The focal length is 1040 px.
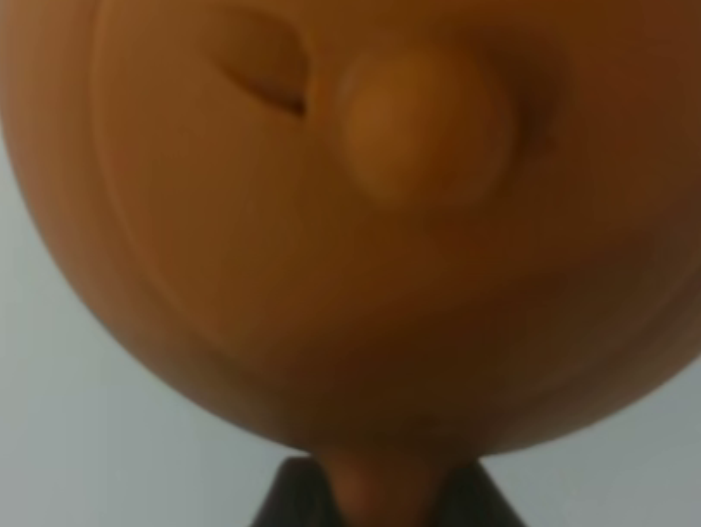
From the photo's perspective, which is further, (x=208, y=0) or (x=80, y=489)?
(x=80, y=489)

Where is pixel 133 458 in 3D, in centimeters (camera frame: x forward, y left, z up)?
(26.8, 5.5, -4.9)

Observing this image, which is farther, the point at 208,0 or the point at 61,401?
the point at 61,401

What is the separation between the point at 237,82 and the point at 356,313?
0.023 m

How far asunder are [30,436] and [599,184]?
0.209 m

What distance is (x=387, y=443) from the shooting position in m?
0.103

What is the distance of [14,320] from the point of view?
10.39 inches

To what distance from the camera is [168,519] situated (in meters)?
0.272

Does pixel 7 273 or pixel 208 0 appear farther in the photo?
pixel 7 273

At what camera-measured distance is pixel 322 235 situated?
93mm

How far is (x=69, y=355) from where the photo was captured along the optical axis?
0.265m

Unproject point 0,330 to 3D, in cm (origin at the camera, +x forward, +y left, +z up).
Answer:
(26.4, 8.7, -1.7)

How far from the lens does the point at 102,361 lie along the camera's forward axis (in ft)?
0.870

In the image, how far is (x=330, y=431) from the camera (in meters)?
0.103

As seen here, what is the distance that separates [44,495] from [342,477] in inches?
7.35

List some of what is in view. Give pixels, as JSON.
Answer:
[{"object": "teapot", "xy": [411, 116]}]

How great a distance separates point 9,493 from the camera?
271mm

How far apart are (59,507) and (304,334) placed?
19.5 centimetres
